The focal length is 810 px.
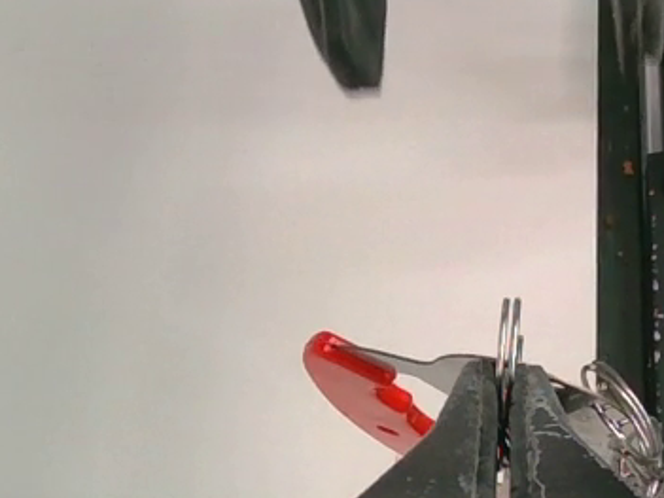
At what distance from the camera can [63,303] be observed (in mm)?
582

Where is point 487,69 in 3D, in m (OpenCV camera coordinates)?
(0.114, -0.131, 0.588)

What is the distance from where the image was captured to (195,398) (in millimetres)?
522

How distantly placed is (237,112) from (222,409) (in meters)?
0.226

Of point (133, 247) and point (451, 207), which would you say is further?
point (133, 247)

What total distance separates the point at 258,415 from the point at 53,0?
41.4 cm

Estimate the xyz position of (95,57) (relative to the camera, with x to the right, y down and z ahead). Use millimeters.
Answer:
(-175, -147, 687)

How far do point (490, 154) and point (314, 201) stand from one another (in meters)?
0.124

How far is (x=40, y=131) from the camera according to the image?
66.2 cm

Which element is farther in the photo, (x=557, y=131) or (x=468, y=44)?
(x=468, y=44)

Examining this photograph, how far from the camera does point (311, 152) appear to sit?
1.941ft

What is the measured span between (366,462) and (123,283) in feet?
0.692

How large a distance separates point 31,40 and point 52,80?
0.050 meters

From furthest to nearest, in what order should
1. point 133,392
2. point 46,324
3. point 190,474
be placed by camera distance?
point 46,324
point 133,392
point 190,474

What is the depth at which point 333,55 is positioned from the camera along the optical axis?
0.099 m

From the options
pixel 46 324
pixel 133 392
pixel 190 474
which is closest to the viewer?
pixel 190 474

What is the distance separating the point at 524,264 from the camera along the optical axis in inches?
19.90

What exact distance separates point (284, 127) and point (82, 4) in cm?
22.7

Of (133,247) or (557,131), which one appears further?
(133,247)

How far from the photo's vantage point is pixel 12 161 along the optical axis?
65.4 cm

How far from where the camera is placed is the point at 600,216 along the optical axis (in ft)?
1.687

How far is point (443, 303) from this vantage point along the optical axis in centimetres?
50.8

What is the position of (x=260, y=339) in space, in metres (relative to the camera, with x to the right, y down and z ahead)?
(-0.042, 0.057, 0.530)
